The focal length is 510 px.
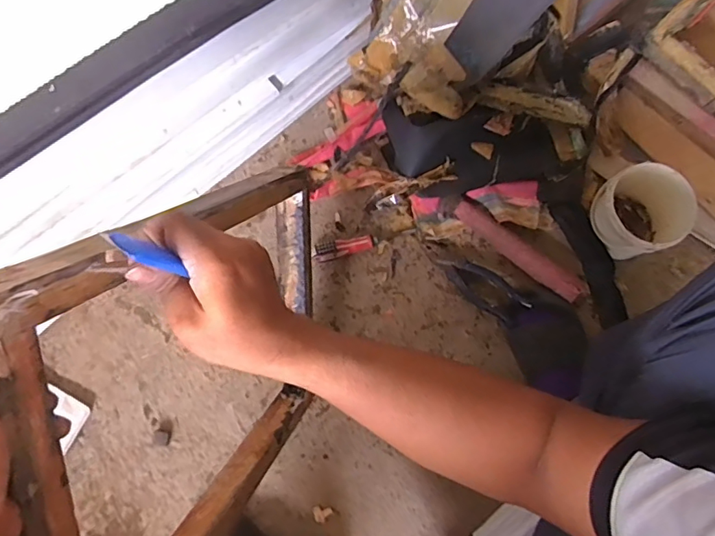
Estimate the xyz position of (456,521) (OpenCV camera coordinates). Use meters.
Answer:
(0.144, 0.365, 0.722)

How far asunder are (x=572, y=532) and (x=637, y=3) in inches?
33.18

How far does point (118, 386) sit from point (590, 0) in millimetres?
991

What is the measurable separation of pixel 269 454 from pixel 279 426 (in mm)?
43

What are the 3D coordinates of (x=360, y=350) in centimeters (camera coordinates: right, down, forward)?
(0.3, 6.3, 39.0)

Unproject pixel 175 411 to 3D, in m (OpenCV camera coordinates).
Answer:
(-0.276, 0.220, 0.805)

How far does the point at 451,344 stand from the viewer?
783 millimetres

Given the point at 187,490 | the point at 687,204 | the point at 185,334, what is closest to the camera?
the point at 185,334

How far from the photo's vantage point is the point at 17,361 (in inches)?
11.47

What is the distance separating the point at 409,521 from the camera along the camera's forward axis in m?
0.74

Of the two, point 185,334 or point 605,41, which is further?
point 605,41

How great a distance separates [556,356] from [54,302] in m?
0.62

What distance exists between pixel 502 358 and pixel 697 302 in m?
0.43

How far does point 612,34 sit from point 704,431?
614mm

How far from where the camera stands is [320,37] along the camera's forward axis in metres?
0.77

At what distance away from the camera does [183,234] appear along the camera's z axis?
1.099 ft

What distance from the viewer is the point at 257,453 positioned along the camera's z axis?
633 millimetres

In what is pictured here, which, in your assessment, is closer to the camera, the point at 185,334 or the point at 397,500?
the point at 185,334

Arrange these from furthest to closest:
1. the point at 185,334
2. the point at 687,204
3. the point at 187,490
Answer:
the point at 187,490 → the point at 687,204 → the point at 185,334

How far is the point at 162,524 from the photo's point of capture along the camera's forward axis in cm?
77.8

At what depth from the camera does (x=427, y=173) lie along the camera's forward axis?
0.80m

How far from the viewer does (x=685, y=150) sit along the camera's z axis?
77.9 cm

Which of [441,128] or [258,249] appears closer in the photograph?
[258,249]
